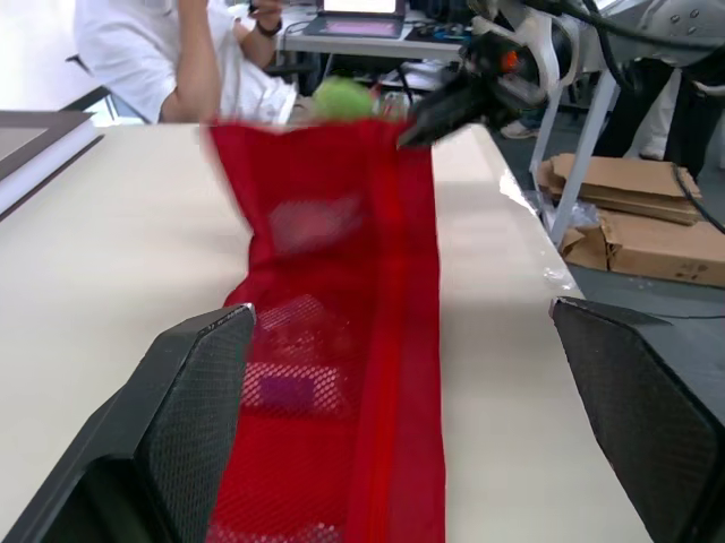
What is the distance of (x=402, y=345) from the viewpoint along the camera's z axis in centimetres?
32.4

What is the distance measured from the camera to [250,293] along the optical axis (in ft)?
1.172

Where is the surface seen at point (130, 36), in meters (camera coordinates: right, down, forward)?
(-0.475, -0.481, 0.881)

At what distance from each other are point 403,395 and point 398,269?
12.3cm

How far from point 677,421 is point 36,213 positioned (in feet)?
1.925

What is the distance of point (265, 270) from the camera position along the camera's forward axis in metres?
0.379

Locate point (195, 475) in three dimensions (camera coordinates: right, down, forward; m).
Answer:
(-0.026, 0.031, 0.068)

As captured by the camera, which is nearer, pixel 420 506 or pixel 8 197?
pixel 420 506

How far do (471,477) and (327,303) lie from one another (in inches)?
6.46

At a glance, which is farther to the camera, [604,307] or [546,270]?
[546,270]

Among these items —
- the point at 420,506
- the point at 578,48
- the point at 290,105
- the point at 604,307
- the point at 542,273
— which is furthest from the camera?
the point at 290,105

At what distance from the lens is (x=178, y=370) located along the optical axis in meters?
0.066

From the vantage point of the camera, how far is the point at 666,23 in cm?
28.7

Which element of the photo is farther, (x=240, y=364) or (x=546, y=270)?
(x=546, y=270)

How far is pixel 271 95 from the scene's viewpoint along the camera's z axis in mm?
1061

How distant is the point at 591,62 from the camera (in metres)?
0.315

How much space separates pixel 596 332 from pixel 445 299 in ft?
0.970

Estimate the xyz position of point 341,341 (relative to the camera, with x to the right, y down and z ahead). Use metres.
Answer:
(-0.018, 0.048, 0.324)

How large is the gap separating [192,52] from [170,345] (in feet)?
3.290

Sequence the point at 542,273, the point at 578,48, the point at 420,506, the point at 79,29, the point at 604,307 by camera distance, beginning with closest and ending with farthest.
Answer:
the point at 604,307
the point at 420,506
the point at 578,48
the point at 542,273
the point at 79,29

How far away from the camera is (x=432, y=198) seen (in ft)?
1.175

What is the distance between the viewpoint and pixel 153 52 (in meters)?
0.896

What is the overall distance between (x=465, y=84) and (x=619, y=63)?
112mm
